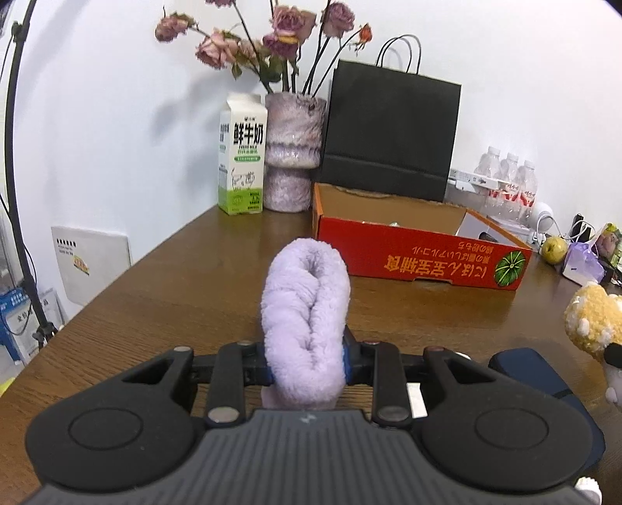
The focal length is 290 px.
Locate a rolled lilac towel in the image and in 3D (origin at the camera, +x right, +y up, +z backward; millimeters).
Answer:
(305,322), at (-1, -25, -114)

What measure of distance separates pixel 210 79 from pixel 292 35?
30.7 centimetres

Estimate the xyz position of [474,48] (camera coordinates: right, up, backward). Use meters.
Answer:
(0.406, 0.520, -0.485)

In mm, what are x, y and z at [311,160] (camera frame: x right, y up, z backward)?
(5, 191, -540)

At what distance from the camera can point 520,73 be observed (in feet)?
1.593

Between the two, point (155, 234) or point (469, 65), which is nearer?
point (469, 65)

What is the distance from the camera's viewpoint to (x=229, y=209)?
1.735 feet

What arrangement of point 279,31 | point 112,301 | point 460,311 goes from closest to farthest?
1. point 112,301
2. point 460,311
3. point 279,31

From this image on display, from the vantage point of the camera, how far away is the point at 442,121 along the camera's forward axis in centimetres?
47.7

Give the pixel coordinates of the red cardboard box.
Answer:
(420, 253)

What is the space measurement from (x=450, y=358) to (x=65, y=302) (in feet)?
4.526

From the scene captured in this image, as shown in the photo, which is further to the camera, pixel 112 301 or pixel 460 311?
pixel 460 311

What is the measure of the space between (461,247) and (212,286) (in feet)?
1.000

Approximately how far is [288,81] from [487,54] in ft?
1.690

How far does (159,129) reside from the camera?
0.633m

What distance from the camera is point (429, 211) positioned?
54.6 centimetres

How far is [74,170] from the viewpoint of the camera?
683 mm

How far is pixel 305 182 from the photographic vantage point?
0.571 m

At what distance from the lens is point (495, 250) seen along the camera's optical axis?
337 millimetres
